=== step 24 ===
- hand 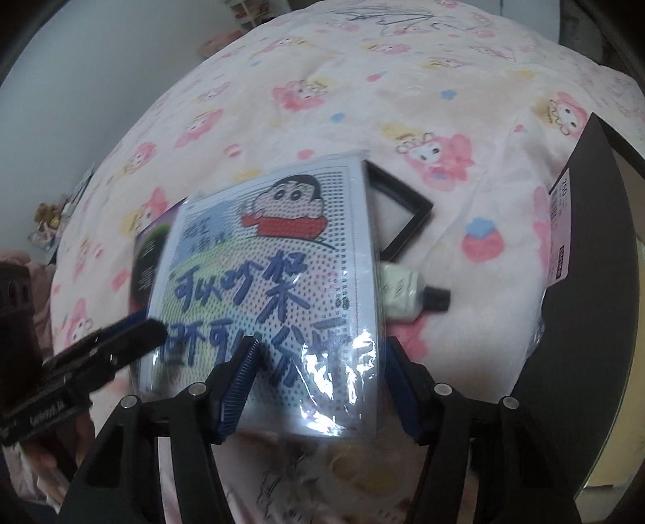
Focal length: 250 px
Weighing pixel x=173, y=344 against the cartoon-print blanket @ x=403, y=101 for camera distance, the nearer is pixel x=173, y=344.
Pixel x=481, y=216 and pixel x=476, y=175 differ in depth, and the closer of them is pixel x=481, y=216.
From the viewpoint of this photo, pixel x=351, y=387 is 10.3 centimeters away.
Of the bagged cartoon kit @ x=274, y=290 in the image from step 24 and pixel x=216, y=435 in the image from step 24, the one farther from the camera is the bagged cartoon kit @ x=274, y=290 in the image from step 24.
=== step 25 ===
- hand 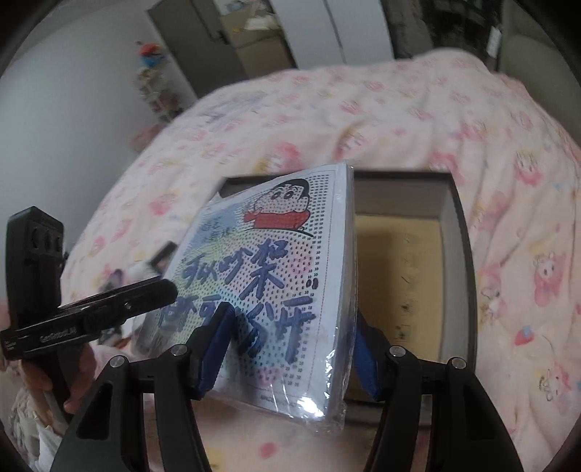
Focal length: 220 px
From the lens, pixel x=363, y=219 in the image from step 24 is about 13.5 centimeters away.
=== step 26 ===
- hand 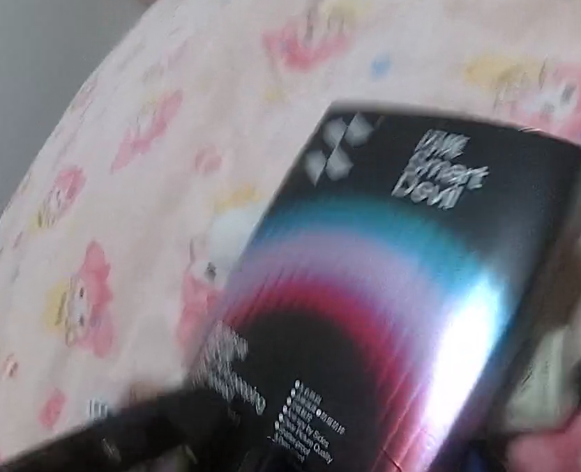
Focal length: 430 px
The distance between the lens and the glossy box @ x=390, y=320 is 10.0 centimeters.
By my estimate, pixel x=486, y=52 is 21.3 centimeters from the camera.
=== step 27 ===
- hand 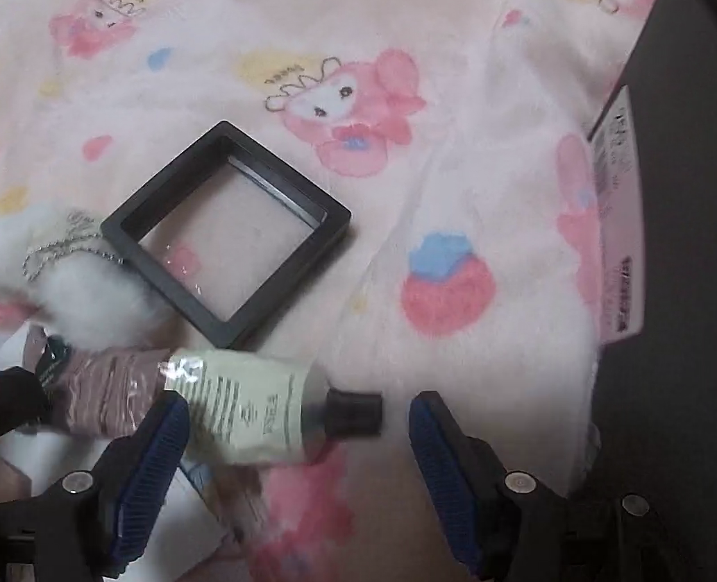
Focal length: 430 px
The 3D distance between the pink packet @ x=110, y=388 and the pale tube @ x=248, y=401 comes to 5.0 centimeters.
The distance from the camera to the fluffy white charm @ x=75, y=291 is 12.6 centimeters.
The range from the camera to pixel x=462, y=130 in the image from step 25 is 31.1 centimeters.
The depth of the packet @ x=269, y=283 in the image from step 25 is 12.8 centimeters.
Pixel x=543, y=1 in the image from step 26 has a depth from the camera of 20.4 centimeters.
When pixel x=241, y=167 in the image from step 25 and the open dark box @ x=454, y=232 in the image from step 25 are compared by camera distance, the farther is pixel x=241, y=167 in the image from step 25.
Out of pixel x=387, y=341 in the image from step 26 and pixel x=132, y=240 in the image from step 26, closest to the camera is pixel x=387, y=341 in the image from step 26.
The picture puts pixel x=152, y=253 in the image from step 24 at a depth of 22.3 centimeters.
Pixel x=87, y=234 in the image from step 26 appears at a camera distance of 34.1 centimeters.
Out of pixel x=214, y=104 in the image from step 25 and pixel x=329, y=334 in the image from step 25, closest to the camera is pixel x=329, y=334 in the image from step 25.
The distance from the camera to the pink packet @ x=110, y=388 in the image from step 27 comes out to 12.1 centimeters.
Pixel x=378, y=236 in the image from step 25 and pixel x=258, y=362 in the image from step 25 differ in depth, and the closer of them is pixel x=258, y=362 in the image from step 25.
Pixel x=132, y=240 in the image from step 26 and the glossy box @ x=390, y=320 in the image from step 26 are 23.7 centimeters apart.
